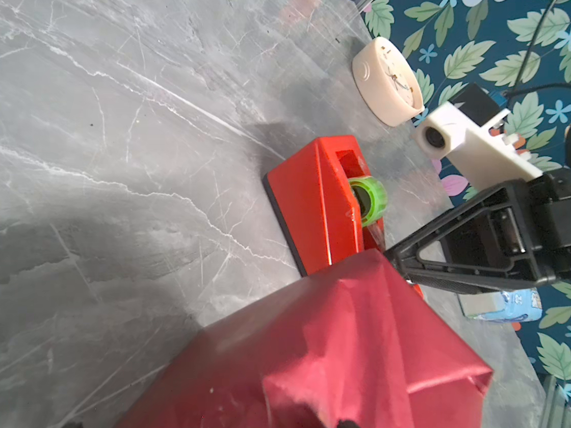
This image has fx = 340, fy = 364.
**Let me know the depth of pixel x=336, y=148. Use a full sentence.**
Pixel x=336, y=148 is at a depth of 30 cm.

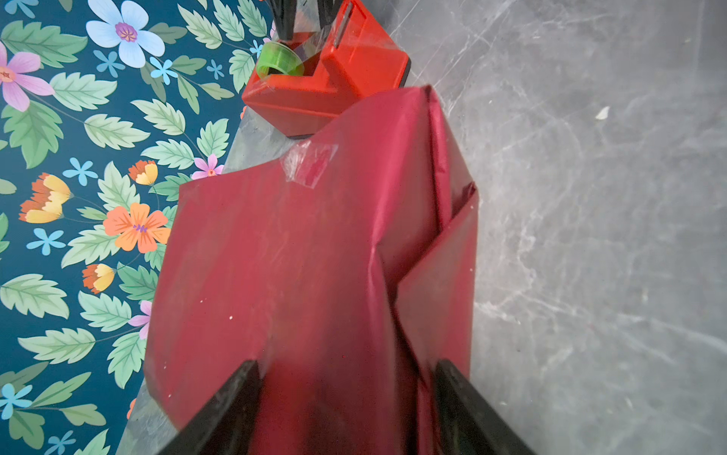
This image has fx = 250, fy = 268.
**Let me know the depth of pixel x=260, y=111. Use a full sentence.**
Pixel x=260, y=111 is at a depth of 28 cm.

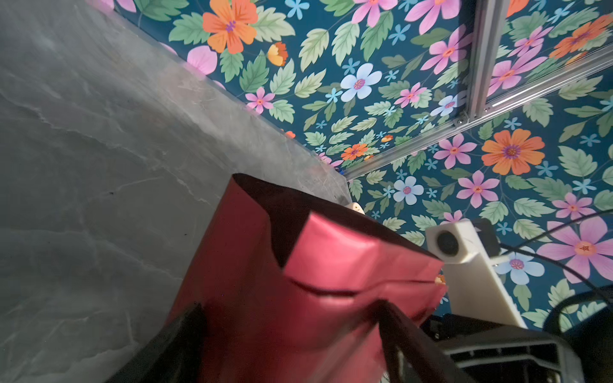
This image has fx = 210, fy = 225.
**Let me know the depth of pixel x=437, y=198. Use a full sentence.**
Pixel x=437, y=198 is at a depth of 65 cm.

